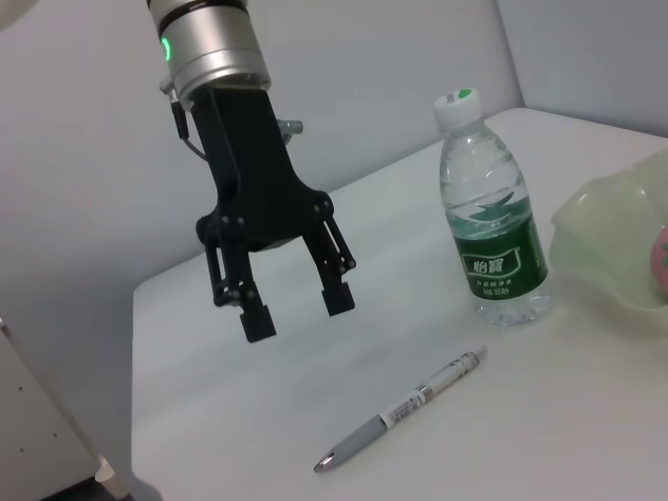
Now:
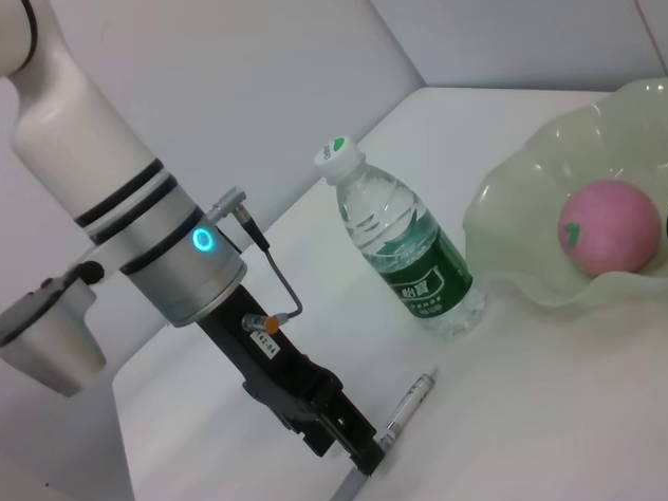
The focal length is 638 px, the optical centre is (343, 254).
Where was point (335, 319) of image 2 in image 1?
[381, 286]
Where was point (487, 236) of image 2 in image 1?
[573, 239]
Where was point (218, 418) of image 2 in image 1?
[237, 344]
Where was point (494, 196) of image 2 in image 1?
[589, 204]
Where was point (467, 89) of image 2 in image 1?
[568, 117]
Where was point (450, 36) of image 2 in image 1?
[570, 60]
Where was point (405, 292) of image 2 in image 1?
[477, 265]
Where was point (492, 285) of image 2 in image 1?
[558, 292]
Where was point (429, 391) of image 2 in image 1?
[471, 370]
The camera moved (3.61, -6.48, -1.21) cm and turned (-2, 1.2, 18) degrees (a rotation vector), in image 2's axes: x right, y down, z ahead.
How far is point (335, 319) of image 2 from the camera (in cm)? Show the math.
Match in image 1: (381, 286)
Lens distortion: small
Corrected for the turn = (381, 286) rotated by (2, -1.2, -18) degrees = (372, 253)
Disparity in y = 253 - 319 = -66 px
Pixels from centre = 253 - 254 = -1 px
Depth = (focal length × move down - pixels from centre × move ahead) / disparity = (638 × (-6.48) - (-1) × (-1.21)) / (-66) = (-4134.24 - 1.21) / (-66) = -4135.45 / (-66) = 62.7 cm
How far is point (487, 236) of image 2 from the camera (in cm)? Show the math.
Match in image 1: (573, 239)
Lens distortion: small
Corrected for the turn = (573, 239) rotated by (2, -1.2, -18) degrees = (540, 149)
Disparity in y = 149 - 236 = -87 px
Pixels from centre = 149 - 254 = -105 px
Depth = (focal length × move down - pixels from centre × move ahead) / disparity = (638 × (-6.48) - (-105) × (-1.21)) / (-87) = (-4134.24 - 127.05) / (-87) = -4261.29 / (-87) = 49.0 cm
